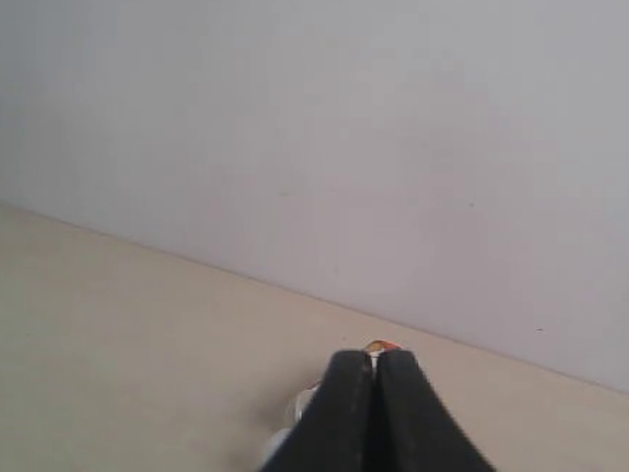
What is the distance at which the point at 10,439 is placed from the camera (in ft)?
2.02

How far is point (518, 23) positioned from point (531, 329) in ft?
1.05

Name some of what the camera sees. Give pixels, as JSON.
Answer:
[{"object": "bottle", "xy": [300, 404]}]

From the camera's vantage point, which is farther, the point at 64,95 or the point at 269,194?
the point at 64,95

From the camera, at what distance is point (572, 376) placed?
2.454 ft

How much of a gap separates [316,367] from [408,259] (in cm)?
15.9

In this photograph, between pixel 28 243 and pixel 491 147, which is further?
pixel 28 243

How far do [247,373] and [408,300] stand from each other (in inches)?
8.10

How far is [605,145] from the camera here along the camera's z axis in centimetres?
64.4

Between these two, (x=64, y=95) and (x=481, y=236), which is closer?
(x=481, y=236)

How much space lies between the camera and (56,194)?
102.7 cm

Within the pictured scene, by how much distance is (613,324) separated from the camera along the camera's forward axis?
70.4 centimetres

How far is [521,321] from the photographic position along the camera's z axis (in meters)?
0.75

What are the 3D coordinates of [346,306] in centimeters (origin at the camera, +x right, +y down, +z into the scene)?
(3.9, 8.5, 85.8)

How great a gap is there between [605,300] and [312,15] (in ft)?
1.38

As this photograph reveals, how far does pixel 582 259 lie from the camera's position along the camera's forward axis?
2.281 feet

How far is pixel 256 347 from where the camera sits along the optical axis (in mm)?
770

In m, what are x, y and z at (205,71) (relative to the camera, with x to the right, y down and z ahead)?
(-0.126, -0.191, 0.831)
